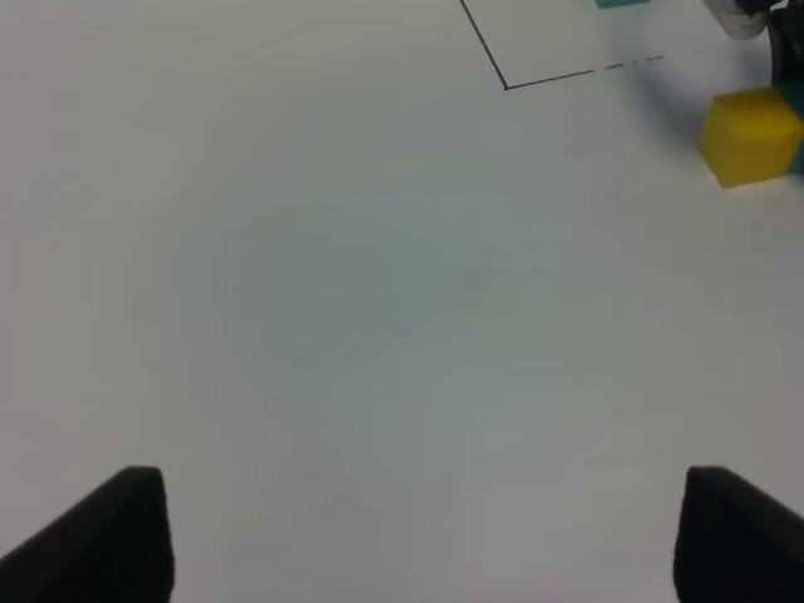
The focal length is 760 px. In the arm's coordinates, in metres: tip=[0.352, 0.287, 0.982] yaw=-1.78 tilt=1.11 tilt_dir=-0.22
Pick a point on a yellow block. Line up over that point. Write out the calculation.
Yellow block: pixel (751, 137)
Where the gripper would land: below the image
Error right in the image ~ 0.198 m
Error up in the image ~ 0.299 m
Image right, in the arm's axes = (cos(yaw), sin(yaw)) = (cos(-1.78), sin(-1.78)) = (-0.208, -0.978)
Image up, in the arm's axes = (-sin(yaw), cos(yaw)) = (0.978, -0.208)
Move = error right * image right + error up * image up = 0.198 * (-0.208, -0.978) + 0.299 * (0.978, -0.208) = (0.251, -0.256) m
Target = tip + move = (0.352, 0.287) + (0.251, -0.256) = (0.603, 0.031) m
Length of the move = sqrt(0.251**2 + (-0.256)**2) = 0.359 m
Lined up before the move (within 0.02 m)? 0.359 >= 0.02, so no
